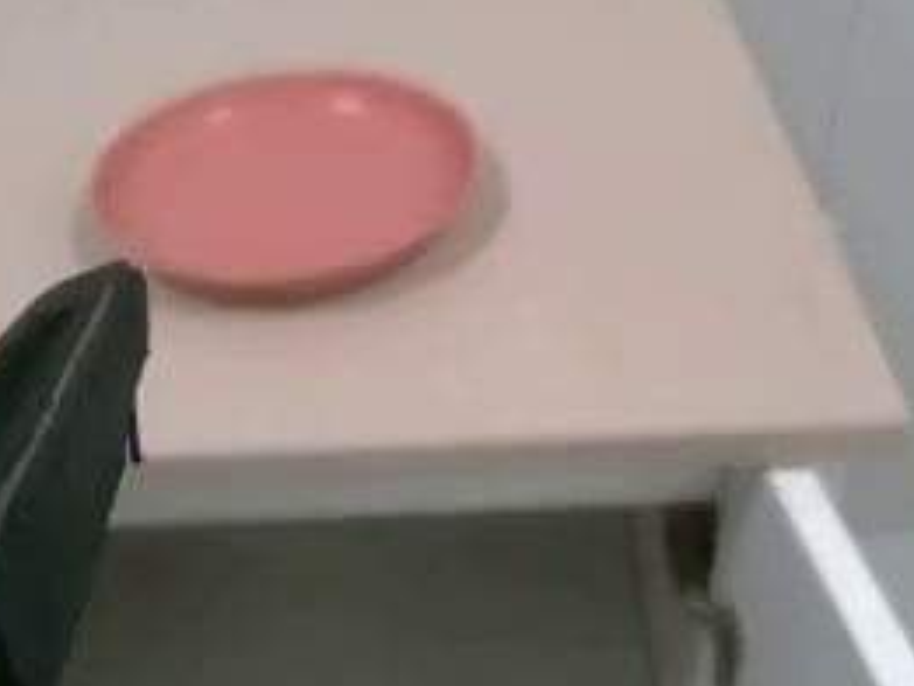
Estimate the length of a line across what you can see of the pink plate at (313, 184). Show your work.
Physical span ≈ 17.2 cm
Edge pixels: (92, 198), (476, 174)
Span in the image = sqrt((476 - 92)^2 + (198 - 174)^2) = 385 px
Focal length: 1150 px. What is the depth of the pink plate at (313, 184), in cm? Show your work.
Distance from the camera = focal length * physical span / span in the image = 1150 * 17.2 / 385 = 51.4 cm
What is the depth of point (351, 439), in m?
0.42
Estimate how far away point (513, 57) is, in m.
0.67
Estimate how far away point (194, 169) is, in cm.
54.8
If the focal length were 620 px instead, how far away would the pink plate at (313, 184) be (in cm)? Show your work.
Distance from the camera = focal length * physical span / span in the image = 620 * 17.2 / 385 = 27.7 cm
